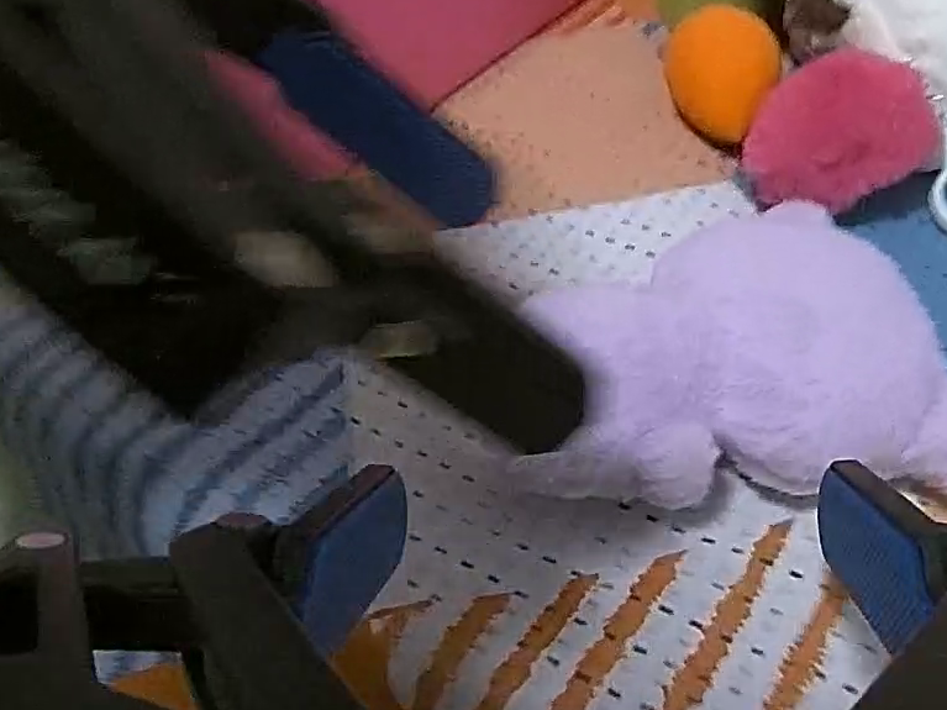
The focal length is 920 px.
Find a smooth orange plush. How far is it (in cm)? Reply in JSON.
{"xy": [724, 56], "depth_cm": 29.2}
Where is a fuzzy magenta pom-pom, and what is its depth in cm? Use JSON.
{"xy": [847, 124], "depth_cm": 25.4}
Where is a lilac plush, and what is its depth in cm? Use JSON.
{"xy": [779, 352], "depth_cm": 18.8}
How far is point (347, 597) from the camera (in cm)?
10.6
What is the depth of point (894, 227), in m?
0.268
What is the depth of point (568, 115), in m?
0.320
